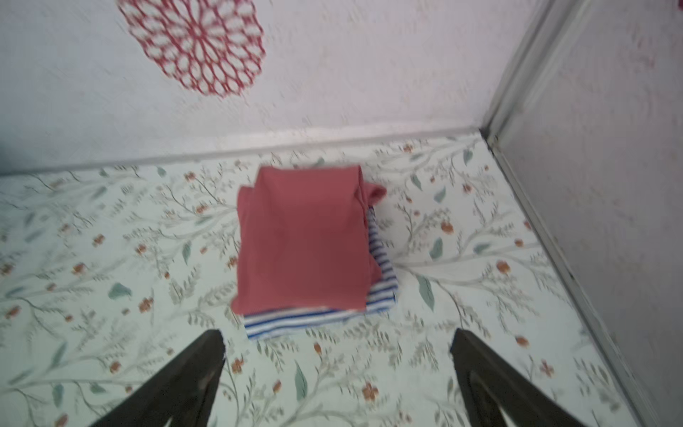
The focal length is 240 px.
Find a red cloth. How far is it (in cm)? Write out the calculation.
Pixel: (307, 263)
Edges: (241, 237), (368, 243)
Size in the image = √((368 − 241)² + (243 − 237)²) = 127 px
True size ≈ 14.0 cm
Distance from the camera = focal length × true size ÷ size in the image = 240 × 14.0 ÷ 127 = 26.5 cm
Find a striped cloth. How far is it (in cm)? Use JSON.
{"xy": [278, 322], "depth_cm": 25.6}
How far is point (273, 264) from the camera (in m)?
0.25
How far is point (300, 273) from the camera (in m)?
0.25
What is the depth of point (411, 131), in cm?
44.7
